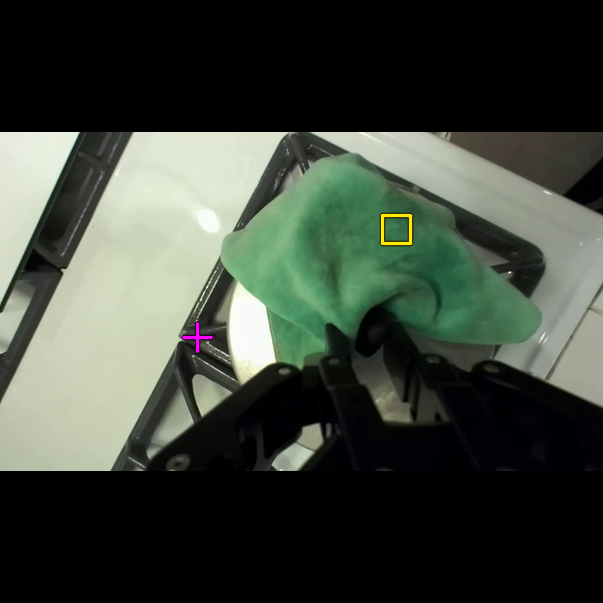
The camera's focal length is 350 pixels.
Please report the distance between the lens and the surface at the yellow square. 162 millimetres
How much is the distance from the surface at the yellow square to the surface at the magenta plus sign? 234 millimetres
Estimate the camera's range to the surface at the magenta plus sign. 332 millimetres
